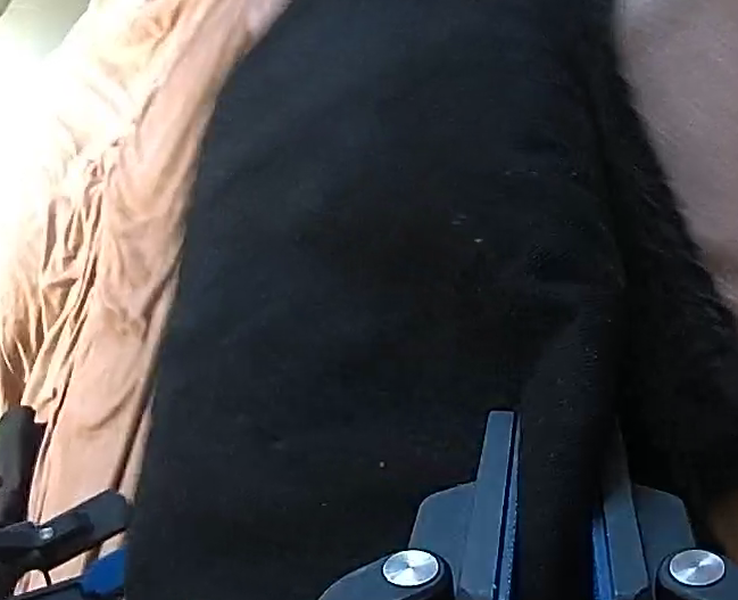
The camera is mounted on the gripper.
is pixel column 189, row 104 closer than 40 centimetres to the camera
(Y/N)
N
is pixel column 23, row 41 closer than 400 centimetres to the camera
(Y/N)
Y
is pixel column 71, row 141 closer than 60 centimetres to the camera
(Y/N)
N
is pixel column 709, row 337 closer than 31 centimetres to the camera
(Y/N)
Y
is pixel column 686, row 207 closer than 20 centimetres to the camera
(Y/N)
Y
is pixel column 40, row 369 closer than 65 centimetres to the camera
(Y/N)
N
